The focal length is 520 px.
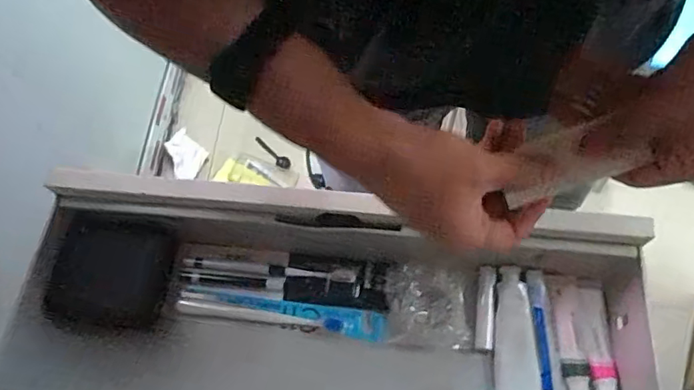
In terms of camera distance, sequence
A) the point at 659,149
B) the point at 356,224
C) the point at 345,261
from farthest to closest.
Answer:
1. the point at 345,261
2. the point at 356,224
3. the point at 659,149

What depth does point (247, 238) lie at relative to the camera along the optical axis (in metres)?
0.563

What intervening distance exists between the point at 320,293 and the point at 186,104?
3.104 ft

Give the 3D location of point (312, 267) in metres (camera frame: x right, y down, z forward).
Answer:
(-0.037, 0.077, 0.557)

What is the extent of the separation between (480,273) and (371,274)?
0.113 metres

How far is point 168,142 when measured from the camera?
49.35 inches

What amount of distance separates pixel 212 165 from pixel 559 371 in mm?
965

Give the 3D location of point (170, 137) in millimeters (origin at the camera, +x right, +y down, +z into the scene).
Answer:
(-441, -144, 1307)

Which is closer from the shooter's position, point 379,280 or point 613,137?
point 613,137

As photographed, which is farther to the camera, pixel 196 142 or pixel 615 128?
pixel 196 142

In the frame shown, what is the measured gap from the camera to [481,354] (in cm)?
51.2

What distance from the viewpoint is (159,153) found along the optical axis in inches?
49.48

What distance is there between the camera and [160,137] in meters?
1.270

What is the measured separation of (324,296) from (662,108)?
354mm

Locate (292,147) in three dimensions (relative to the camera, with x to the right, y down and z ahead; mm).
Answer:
(-133, -116, 1278)

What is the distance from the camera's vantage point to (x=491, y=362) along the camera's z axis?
0.507 m

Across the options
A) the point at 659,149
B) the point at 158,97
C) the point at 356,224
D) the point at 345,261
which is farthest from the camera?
the point at 158,97

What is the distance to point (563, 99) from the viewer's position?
0.345m

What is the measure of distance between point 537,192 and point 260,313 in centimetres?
32.3

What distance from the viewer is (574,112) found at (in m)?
0.339

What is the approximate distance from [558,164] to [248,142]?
3.425 feet

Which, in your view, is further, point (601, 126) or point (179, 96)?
point (179, 96)

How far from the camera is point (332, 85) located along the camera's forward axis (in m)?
0.324
